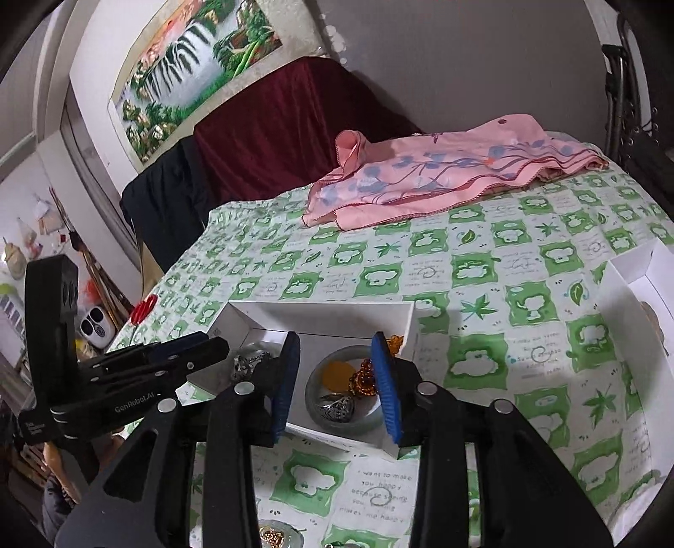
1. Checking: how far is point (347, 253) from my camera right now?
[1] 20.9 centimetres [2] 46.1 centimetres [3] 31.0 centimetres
[3]
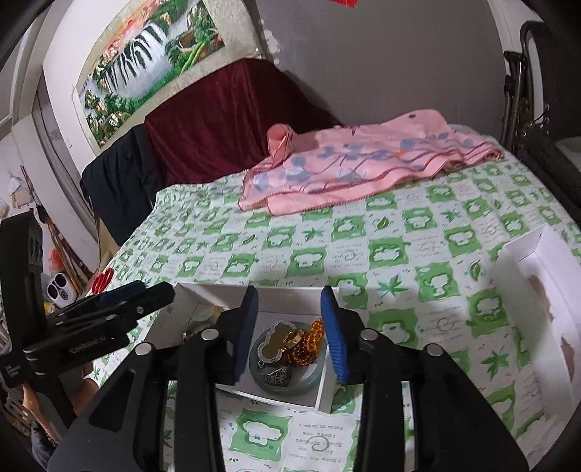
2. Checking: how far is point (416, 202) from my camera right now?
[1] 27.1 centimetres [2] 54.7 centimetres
[1]
